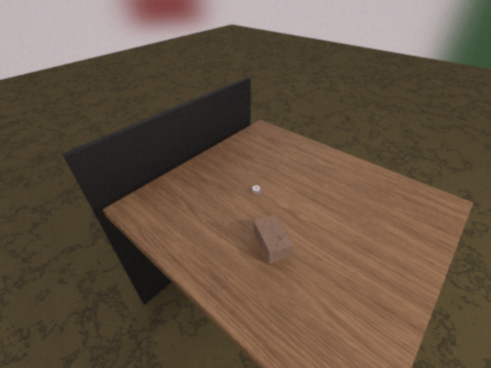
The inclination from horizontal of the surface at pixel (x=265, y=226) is 0°.
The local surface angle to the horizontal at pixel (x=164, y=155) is 90°.
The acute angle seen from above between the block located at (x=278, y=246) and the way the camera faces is 19°.
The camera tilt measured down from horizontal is 40°.
